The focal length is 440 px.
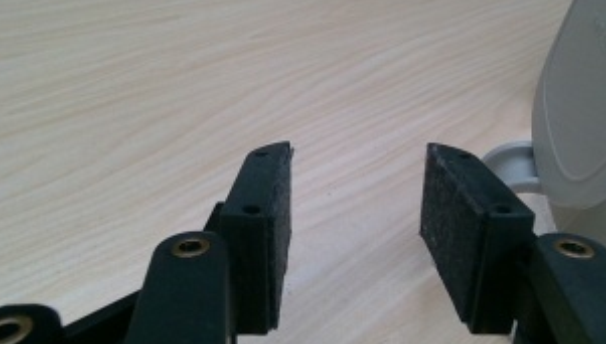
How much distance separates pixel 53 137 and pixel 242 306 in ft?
0.769

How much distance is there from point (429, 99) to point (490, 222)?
0.262 metres

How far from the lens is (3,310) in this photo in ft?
0.210

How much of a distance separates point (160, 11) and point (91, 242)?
0.744ft

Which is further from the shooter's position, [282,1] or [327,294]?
[282,1]

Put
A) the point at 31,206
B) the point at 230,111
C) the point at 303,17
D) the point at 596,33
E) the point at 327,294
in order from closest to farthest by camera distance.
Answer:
the point at 596,33
the point at 327,294
the point at 31,206
the point at 230,111
the point at 303,17

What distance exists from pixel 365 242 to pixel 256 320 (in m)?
0.155

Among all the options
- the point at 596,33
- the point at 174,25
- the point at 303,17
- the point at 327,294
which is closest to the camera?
the point at 596,33

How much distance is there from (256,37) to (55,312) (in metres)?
0.323

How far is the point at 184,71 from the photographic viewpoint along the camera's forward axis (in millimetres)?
322

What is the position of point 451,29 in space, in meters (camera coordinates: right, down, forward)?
(0.137, -0.131, 0.394)

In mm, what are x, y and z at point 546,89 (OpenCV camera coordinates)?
(93, -31, 160)

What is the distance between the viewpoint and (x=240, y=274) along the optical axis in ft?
0.276

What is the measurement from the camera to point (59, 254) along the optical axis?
220mm

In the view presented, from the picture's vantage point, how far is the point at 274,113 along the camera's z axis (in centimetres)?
30.0

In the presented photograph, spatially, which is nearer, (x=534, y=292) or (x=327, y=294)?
(x=534, y=292)

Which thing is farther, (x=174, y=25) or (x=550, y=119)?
(x=174, y=25)

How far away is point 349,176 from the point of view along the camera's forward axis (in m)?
0.267

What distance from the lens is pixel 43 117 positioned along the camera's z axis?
0.280m

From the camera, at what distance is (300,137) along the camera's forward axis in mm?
286

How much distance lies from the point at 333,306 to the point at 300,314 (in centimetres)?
1.6

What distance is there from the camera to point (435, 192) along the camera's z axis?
4.20 inches

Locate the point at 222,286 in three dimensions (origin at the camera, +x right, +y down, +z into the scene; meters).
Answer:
(-0.012, 0.017, 0.066)
